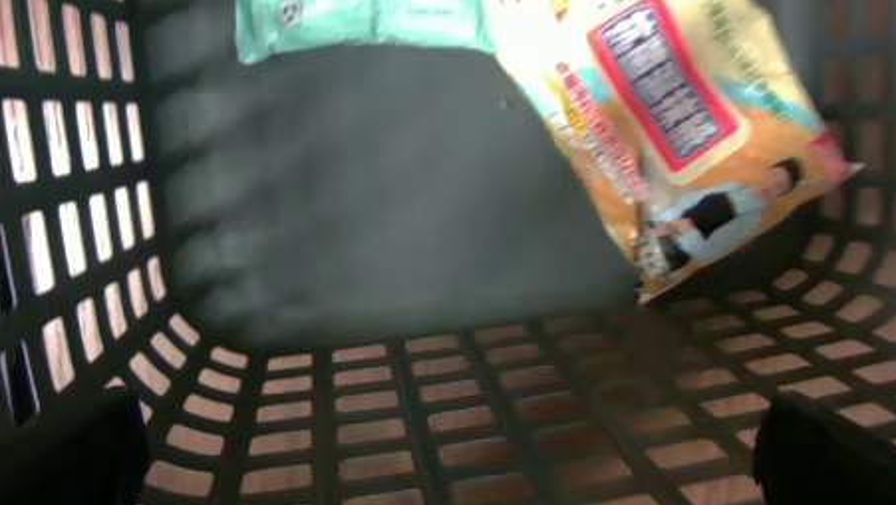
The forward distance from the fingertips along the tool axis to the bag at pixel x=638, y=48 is 25 centimeters.
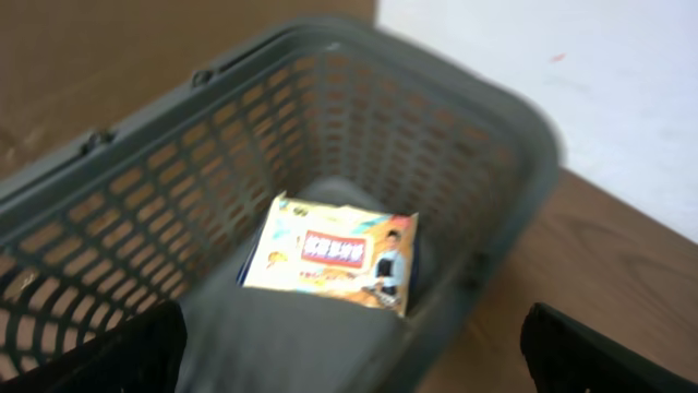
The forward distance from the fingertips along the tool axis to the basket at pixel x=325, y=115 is 39 centimeters.
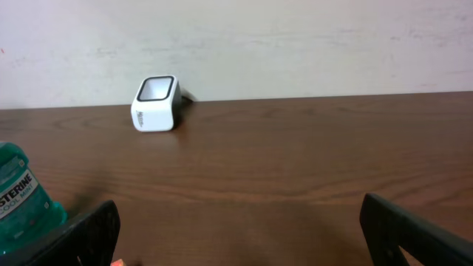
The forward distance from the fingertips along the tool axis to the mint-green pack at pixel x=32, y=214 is 13 centimeters.
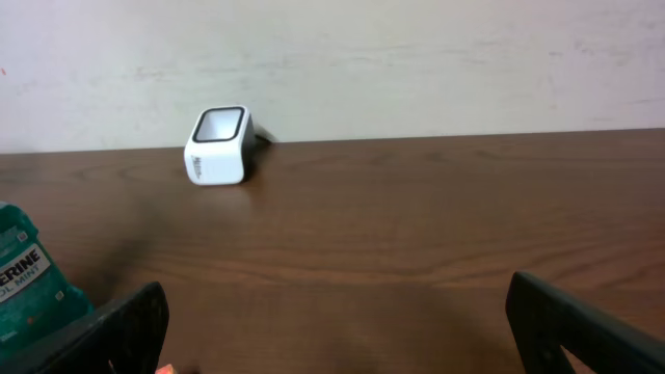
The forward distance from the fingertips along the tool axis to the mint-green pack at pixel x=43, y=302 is 13 centimeters.
